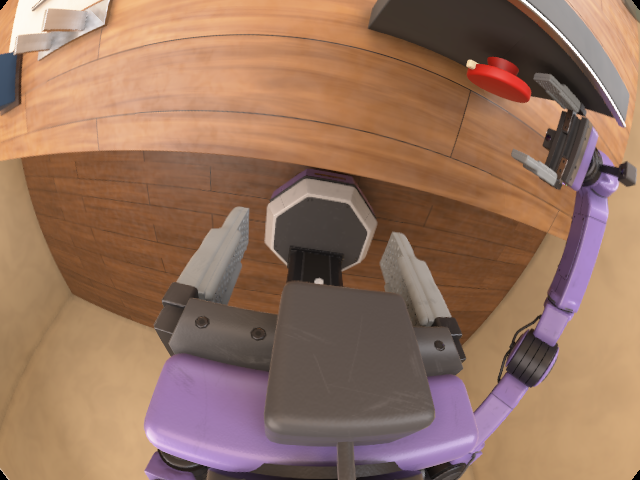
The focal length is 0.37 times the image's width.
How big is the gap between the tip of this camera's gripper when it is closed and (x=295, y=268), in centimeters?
80.0

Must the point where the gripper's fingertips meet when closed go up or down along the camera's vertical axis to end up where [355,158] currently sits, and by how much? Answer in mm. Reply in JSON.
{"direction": "up", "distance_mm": 139}

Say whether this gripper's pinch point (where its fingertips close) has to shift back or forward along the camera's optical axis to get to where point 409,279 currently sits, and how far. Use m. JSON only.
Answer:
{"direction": "back", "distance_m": 0.042}

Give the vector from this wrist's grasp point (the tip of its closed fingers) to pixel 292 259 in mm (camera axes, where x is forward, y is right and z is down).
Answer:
(847, -117, 85)

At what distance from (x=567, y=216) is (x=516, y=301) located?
1.556m

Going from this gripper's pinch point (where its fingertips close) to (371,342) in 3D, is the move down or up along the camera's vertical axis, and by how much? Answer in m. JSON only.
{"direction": "down", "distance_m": 0.023}

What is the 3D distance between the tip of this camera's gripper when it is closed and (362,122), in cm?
28.5

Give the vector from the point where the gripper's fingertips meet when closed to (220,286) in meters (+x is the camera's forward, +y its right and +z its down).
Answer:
(-0.054, -0.046, 0.024)

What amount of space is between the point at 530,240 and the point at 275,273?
191.8cm

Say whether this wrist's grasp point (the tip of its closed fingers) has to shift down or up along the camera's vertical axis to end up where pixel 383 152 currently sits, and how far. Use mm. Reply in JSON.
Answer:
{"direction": "up", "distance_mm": 150}

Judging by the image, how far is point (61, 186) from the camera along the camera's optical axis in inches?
41.52

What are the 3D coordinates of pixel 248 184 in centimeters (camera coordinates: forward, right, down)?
(114.3, -36.2, -28.1)

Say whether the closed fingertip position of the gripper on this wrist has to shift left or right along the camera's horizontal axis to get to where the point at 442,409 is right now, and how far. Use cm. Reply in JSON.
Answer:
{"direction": "right", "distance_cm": 3.6}

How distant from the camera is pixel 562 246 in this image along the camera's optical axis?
1.109 m

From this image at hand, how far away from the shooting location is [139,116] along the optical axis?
32.7cm

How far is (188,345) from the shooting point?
0.181 ft

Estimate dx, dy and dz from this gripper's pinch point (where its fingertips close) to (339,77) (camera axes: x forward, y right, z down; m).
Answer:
(0.156, 0.032, -0.256)

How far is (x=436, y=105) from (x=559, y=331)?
0.442 meters

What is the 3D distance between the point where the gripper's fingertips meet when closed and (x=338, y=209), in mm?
800

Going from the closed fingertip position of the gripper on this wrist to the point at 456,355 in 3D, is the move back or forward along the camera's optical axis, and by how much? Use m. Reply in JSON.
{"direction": "back", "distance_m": 0.091}
